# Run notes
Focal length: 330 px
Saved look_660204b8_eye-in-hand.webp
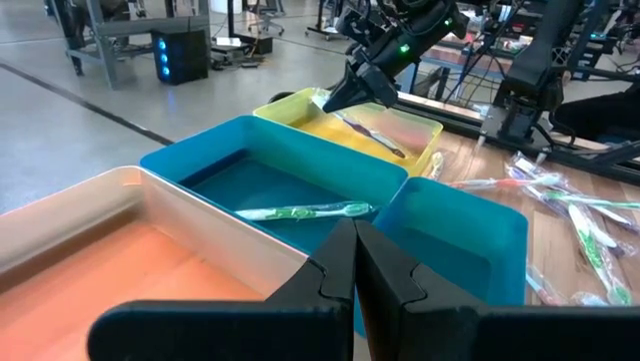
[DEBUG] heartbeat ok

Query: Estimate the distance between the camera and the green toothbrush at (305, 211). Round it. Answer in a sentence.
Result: Relative to the camera, the green toothbrush at (305, 211) sits at a depth of 39 cm.
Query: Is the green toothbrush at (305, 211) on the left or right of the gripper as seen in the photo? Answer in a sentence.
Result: To center on the green toothbrush at (305, 211), the arm must translate left.
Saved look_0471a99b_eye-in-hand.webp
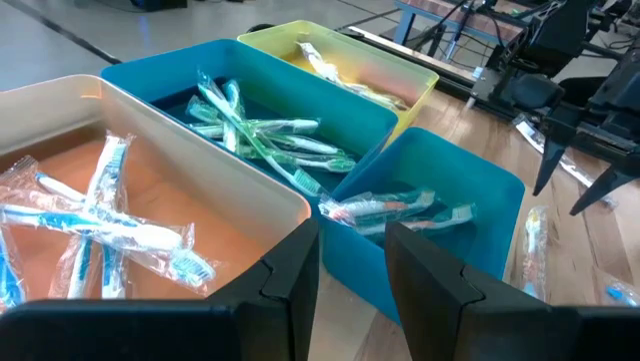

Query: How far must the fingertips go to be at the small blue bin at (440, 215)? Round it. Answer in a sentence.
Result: The small blue bin at (440, 215) sits 25 cm from the gripper's fingertips.
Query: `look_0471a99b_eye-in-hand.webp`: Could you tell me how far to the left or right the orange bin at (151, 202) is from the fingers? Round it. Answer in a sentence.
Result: The side-to-side move that centers the gripper on the orange bin at (151, 202) is 16 cm to the left.
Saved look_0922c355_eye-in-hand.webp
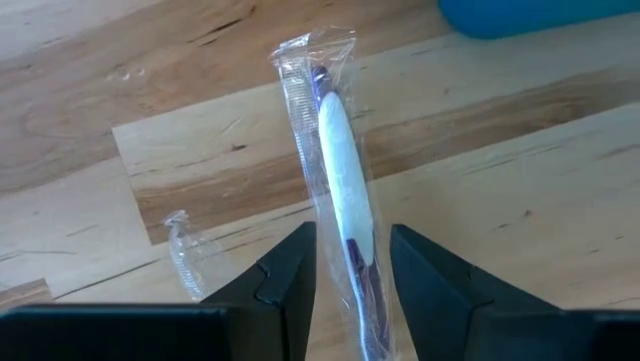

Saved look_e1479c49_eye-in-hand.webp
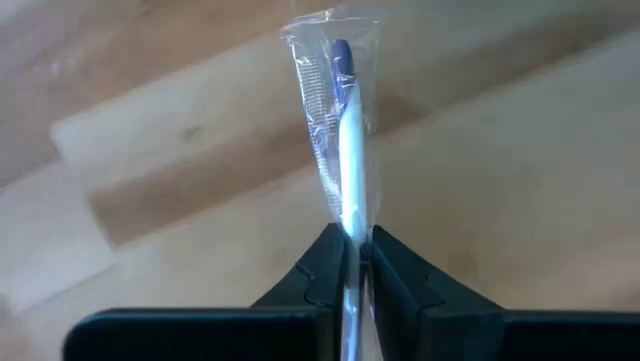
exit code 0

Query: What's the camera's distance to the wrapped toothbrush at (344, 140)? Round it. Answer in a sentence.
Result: Measured from the camera, the wrapped toothbrush at (344, 140) is 10 cm away.
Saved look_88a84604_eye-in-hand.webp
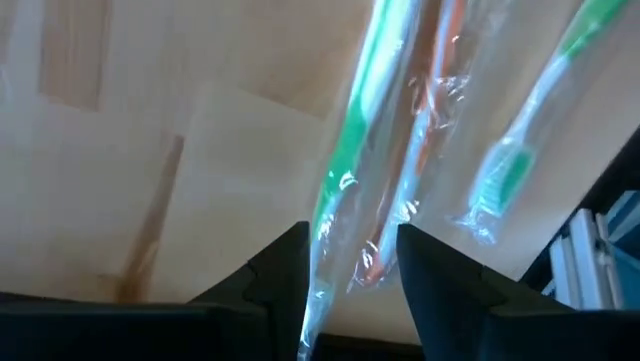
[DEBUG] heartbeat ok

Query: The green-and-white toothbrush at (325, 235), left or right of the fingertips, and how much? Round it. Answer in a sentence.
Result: In the left-right direction, the green-and-white toothbrush at (325, 235) is displaced from the claw by 1 cm to the left.
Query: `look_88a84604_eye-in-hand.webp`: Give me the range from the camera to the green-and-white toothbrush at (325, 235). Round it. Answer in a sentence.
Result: The camera sees the green-and-white toothbrush at (325, 235) at a depth of 13 cm.
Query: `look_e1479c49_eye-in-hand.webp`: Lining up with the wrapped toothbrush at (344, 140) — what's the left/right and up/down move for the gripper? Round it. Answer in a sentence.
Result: The sideways and vertical offset from the gripper's axis to the wrapped toothbrush at (344, 140) is 0 cm to the left and 3 cm up.
